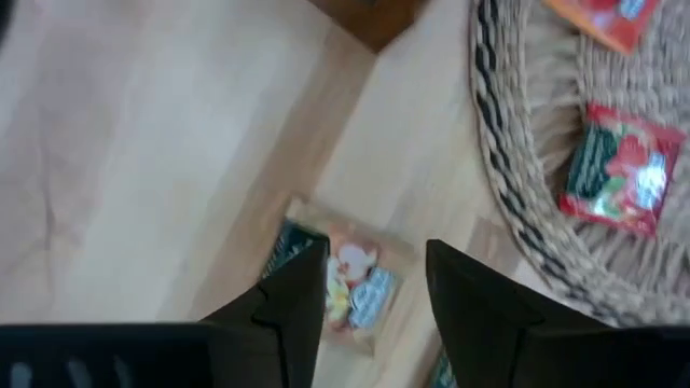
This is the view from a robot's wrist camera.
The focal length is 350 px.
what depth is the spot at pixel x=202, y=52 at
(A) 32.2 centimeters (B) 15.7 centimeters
B
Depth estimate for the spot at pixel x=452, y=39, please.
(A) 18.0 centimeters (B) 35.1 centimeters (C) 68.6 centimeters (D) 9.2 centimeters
A
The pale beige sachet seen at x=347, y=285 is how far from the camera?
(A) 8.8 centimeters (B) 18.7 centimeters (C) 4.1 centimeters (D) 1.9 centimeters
B
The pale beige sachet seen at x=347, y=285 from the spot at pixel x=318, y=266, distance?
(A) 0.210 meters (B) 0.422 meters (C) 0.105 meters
C
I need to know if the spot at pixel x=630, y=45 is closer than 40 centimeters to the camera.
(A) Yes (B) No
A
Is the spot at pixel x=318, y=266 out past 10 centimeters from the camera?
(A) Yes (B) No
B
